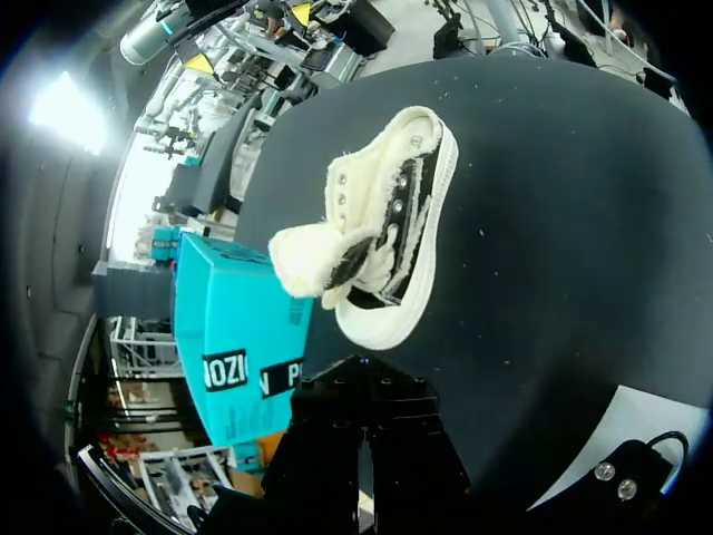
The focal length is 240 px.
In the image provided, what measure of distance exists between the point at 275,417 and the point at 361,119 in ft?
1.664

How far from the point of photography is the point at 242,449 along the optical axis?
949 millimetres

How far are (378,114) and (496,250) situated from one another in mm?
269

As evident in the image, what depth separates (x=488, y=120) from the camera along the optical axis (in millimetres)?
198

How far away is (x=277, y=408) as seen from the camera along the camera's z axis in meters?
0.318

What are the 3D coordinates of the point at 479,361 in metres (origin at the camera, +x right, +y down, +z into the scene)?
(0.109, 0.082, 0.191)

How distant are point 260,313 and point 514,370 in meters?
0.288

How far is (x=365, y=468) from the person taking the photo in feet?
0.794

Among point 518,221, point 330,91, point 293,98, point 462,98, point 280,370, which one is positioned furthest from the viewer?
point 293,98

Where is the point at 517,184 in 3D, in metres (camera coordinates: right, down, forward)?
(0.149, -0.087, 0.181)

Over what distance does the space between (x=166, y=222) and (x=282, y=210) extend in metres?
5.089

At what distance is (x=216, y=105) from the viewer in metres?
2.864

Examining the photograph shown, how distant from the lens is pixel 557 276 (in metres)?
0.154

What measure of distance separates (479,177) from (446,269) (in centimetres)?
10.2

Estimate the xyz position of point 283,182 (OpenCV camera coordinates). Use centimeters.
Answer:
(-16.8, -19.3, 44.8)

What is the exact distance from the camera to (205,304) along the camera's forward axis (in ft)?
1.792

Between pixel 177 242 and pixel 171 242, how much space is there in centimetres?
5.9

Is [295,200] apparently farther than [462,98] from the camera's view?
Yes

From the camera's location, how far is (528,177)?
173 millimetres

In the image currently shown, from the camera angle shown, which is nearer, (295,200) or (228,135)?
(295,200)

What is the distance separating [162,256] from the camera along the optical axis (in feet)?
4.229

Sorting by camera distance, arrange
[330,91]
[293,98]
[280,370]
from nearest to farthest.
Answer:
[280,370], [330,91], [293,98]

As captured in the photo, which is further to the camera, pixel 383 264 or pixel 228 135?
pixel 228 135
